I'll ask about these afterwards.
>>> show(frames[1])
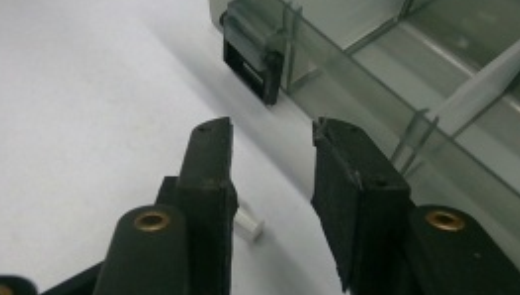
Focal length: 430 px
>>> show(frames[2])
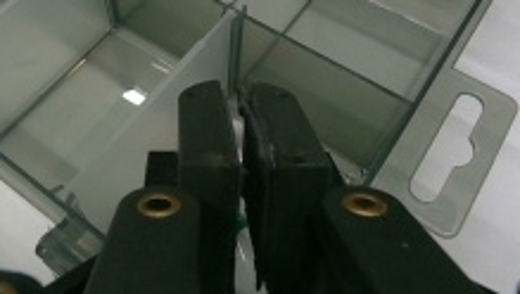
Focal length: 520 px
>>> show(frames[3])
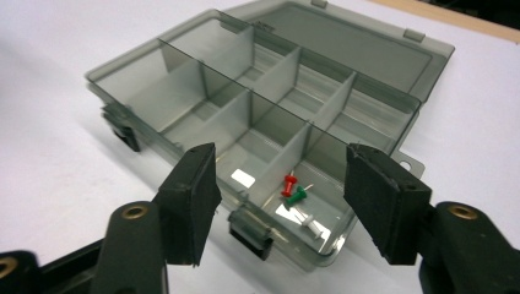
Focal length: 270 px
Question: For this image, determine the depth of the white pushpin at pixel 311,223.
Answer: ~165 mm

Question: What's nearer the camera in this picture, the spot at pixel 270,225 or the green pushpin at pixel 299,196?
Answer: the spot at pixel 270,225

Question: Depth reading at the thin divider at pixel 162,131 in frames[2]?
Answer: ~112 mm

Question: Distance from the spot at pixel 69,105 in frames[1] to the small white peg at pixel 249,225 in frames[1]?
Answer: ~81 mm

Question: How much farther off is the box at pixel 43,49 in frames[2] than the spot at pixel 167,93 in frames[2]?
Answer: ~39 mm

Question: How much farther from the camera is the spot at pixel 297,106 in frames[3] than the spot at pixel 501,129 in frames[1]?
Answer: 76 mm

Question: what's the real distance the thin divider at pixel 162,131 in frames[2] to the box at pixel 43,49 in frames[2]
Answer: ~58 mm

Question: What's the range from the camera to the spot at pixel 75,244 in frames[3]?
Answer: ~157 mm

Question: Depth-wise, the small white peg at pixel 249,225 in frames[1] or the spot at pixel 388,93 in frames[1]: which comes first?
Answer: the spot at pixel 388,93 in frames[1]

